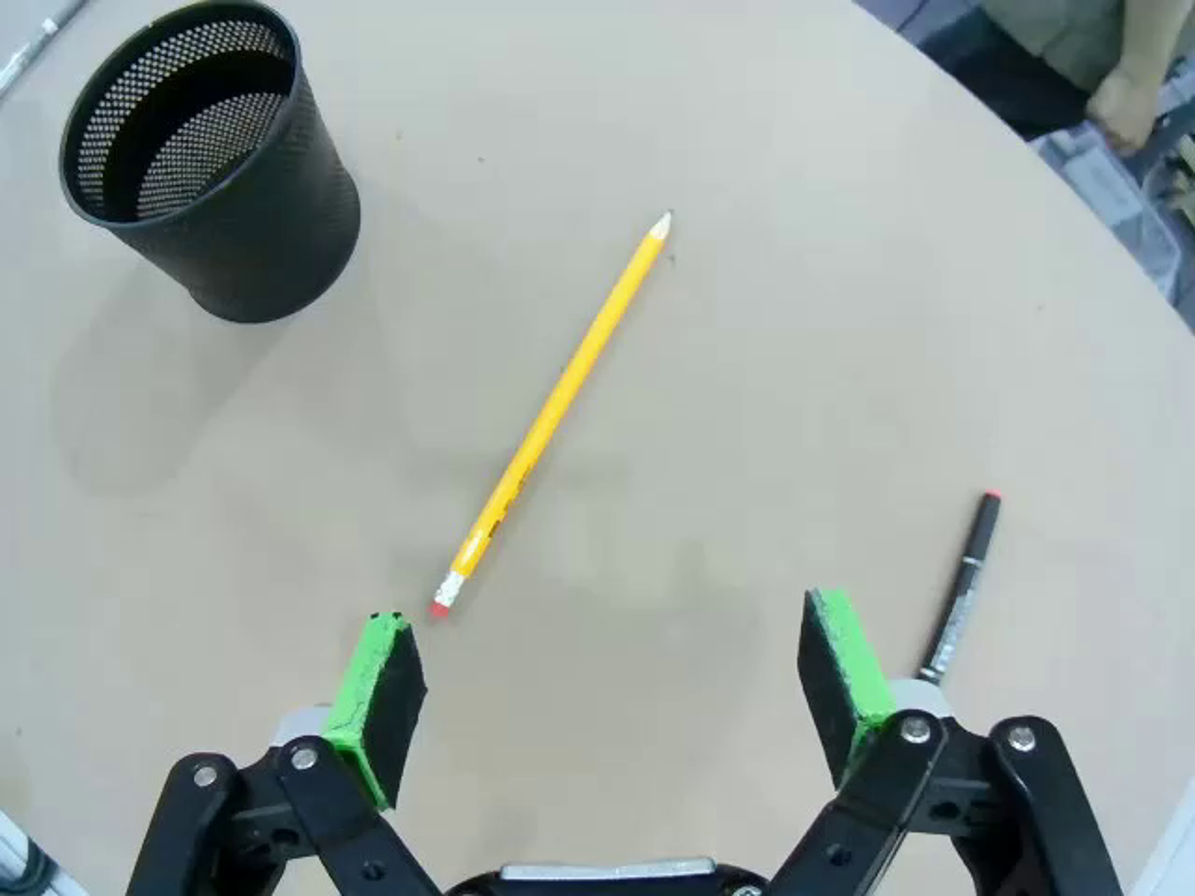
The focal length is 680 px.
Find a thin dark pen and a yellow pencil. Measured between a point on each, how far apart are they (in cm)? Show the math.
Thin dark pen: at (956, 585), depth: about 26.5 cm
Yellow pencil: at (555, 417), depth: about 24.7 cm
Difference across the image: about 18.5 cm
Depth difference = 26.5 - 24.7 = 1.8 cm
Total distance = sqrt(difference across the image^2 + depth difference^2) = sqrt(18.5^2 + 1.8^2) = 18.6 cm
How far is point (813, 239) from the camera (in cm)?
27.1
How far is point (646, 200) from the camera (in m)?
0.26
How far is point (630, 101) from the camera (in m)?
0.26
